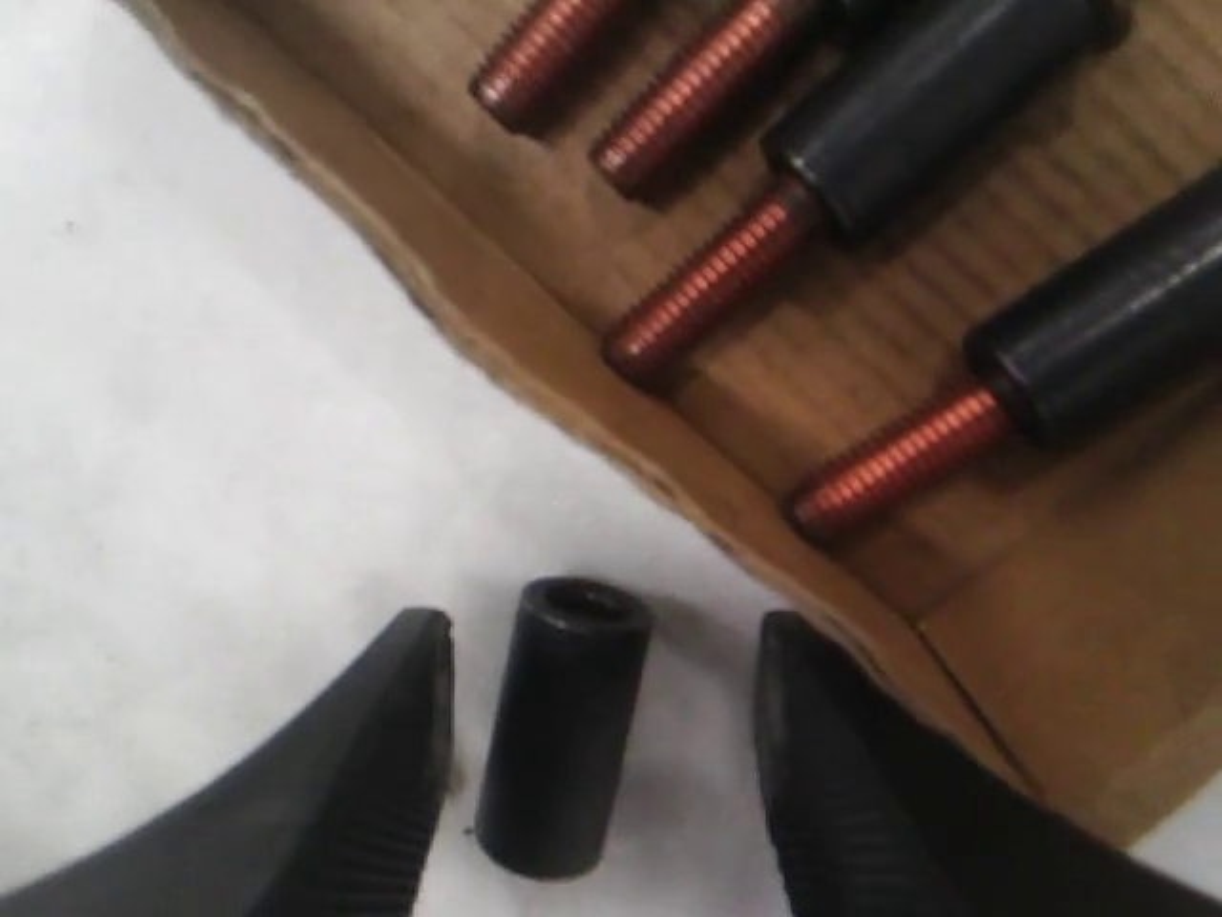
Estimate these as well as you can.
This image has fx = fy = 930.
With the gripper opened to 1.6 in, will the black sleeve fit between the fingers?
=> Yes.
